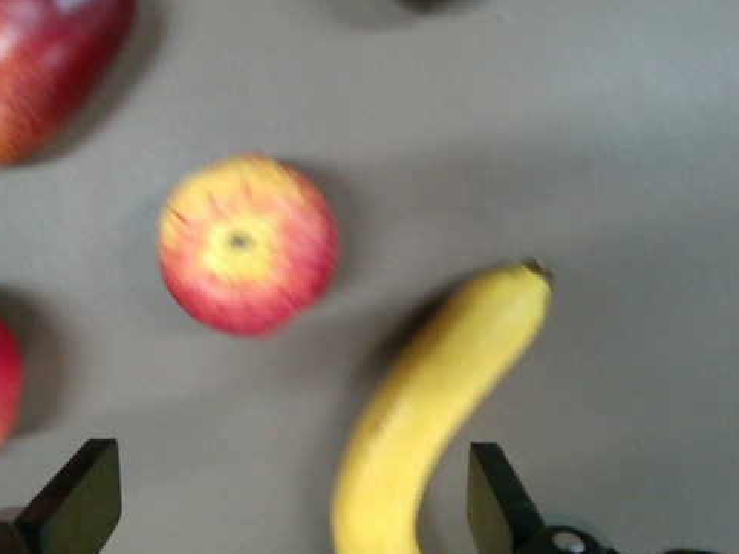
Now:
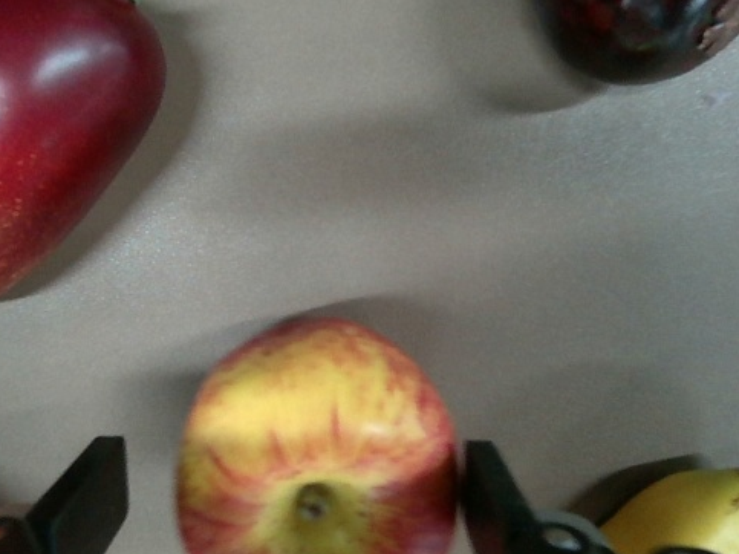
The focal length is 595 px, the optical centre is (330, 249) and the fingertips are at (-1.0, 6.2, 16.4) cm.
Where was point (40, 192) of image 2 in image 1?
[64, 74]
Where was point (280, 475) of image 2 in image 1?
[214, 220]
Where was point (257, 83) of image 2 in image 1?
[201, 15]
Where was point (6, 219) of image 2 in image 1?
[45, 91]
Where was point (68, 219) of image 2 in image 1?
[81, 97]
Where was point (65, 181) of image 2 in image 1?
[79, 68]
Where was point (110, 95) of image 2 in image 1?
[104, 14]
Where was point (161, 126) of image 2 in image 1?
[140, 42]
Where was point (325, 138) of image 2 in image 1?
[247, 50]
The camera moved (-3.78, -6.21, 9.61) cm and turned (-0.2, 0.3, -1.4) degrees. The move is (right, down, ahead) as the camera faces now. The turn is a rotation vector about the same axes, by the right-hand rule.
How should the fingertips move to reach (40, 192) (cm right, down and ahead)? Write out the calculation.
Match in image 1: (64, 74)
Lens distortion: small
With the camera's turn undone = (64, 74) rotated by (0.2, -0.3, 1.4) degrees = (64, 65)
Disparity in y = 65 - 192 = -127 px
Pixels from centre = 65 - 249 = -184 px
Depth = (focal length * move down - pixels from centre * move ahead) / disparity = (595 * (-6.21) - (-184) * 9.61) / (-127) = (-3694.95 - (-1768.24)) / (-127) = -1926.71 / (-127) = 15.2 cm
Right of the camera = (x - centre x) * depth / focal length = (40 - 330) * 15.2 / 595 = -7.4 cm
Down from the camera = (y - centre y) * depth / focal length = (192 - 249) * 15.2 / 595 = -1.5 cm
Offset = (right, down, depth) - fingertips = (-7.4, -1.5, 15.2) - (-1.0, 6.2, 16.4) = (-6.4, -7.7, -1.2) cm
Would closing now pinch that exact spot? no
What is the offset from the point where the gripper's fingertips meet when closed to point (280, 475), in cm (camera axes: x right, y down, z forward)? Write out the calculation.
Match in image 1: (214, 220)
Lens distortion: small
With the camera's turn undone = (214, 220) rotated by (0.2, -0.3, 1.4) degrees = (212, 215)
Disparity in y = 215 - 475 = -260 px
Pixels from centre = 215 - 249 = -34 px
Depth = (focal length * move down - pixels from centre * move ahead) / disparity = (595 * (-6.21) - (-34) * 9.61) / (-260) = (-3694.95 - (-326.74)) / (-260) = -3368.21 / (-260) = 13.0 cm
Right of the camera = (x - centre x) * depth / focal length = (280 - 330) * 13.0 / 595 = -1.1 cm
Down from the camera = (y - centre y) * depth / focal length = (475 - 249) * 13.0 / 595 = 4.9 cm
Offset = (right, down, depth) - fingertips = (-1.1, 4.9, 13.0) - (-1.0, 6.2, 16.4) = (-0.1, -1.3, -3.4) cm
Would closing now pinch that exact spot? maybe
